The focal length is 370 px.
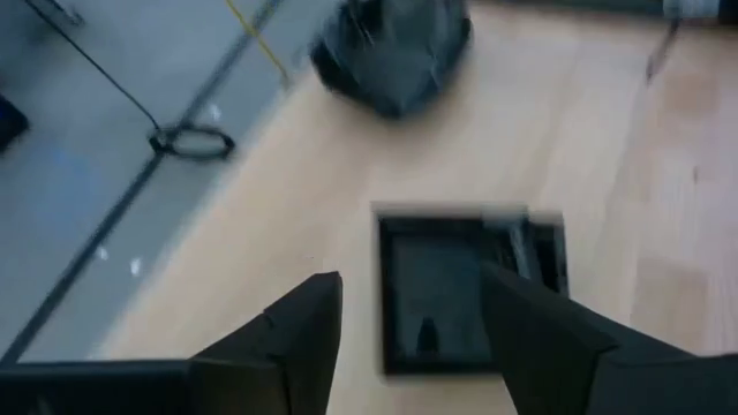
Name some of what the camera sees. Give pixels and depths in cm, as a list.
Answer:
- square black mini plate (432, 277): 15.1 cm

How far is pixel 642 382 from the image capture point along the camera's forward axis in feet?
0.161

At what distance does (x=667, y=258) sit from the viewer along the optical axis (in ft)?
0.958

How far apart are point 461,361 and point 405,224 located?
58mm

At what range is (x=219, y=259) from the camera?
0.184m

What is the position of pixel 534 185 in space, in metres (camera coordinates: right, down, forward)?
(0.077, -0.012, 0.177)

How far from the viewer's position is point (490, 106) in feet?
0.654

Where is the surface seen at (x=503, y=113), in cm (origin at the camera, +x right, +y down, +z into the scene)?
(6.9, -5.2, 19.6)

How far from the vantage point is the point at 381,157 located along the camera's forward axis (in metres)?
0.196

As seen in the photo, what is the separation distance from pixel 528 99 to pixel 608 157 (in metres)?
0.049

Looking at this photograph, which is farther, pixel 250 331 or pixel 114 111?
pixel 114 111

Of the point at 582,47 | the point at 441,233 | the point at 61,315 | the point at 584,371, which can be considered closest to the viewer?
the point at 584,371

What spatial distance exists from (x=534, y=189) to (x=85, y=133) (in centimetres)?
191.1

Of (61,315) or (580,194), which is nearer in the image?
(580,194)

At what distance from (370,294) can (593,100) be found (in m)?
0.151

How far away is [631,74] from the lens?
196 millimetres

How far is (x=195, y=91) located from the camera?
155.6 cm

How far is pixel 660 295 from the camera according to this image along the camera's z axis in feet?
0.923
